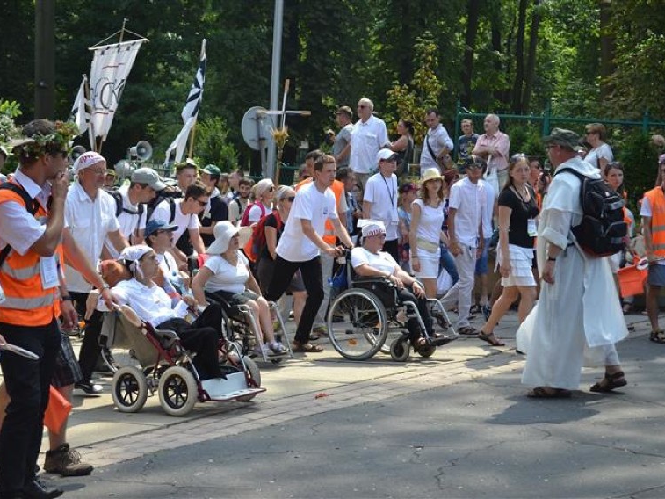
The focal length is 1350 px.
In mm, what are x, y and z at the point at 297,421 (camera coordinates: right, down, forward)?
(-254, 1239, 9719)

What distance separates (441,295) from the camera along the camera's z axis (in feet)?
53.0

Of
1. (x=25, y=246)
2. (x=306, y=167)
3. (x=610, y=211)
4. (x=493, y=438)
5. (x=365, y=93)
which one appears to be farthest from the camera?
(x=365, y=93)

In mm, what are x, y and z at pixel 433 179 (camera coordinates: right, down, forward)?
(1105, -764, 14732)

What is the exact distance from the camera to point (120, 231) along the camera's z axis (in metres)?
11.7

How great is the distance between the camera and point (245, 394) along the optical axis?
1024cm

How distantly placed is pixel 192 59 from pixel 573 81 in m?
15.4

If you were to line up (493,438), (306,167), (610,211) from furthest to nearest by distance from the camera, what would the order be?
1. (306,167)
2. (610,211)
3. (493,438)

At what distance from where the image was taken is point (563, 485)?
7.64 metres

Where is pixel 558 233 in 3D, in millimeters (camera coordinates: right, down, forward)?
(1790, -129, 10676)

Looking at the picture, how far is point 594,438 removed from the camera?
9019mm

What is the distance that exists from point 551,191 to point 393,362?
2880mm

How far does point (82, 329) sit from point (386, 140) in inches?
259

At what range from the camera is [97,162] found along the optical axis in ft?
34.9

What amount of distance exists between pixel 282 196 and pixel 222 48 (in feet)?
87.5

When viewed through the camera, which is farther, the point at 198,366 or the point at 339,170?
the point at 339,170

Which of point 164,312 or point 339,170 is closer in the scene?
point 164,312

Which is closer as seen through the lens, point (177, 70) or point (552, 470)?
point (552, 470)

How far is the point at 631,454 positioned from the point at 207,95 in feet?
112

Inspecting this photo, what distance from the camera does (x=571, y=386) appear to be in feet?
34.8

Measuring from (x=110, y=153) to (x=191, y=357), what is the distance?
113 ft

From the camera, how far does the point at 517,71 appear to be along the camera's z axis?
5055 cm

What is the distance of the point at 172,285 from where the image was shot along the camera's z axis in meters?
11.2
